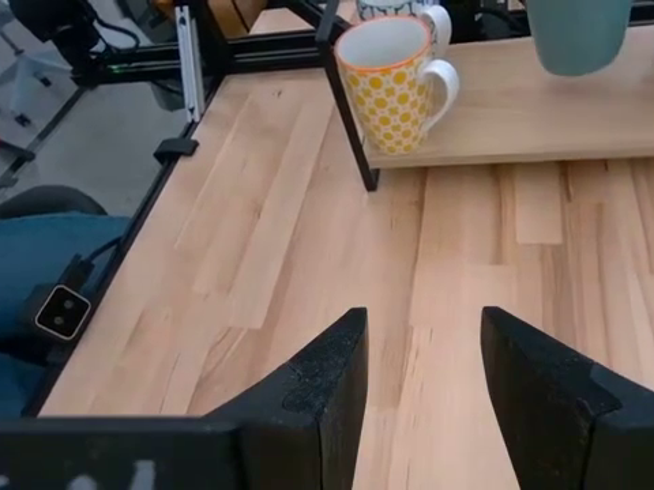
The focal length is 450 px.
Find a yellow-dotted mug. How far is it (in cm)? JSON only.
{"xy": [383, 49], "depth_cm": 39.9}
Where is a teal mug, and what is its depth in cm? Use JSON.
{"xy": [577, 26], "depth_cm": 37.1}
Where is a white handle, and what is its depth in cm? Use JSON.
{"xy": [438, 68], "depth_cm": 36.9}
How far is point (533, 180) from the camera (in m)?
0.463
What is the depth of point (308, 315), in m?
0.418
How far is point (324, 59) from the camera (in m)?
0.367
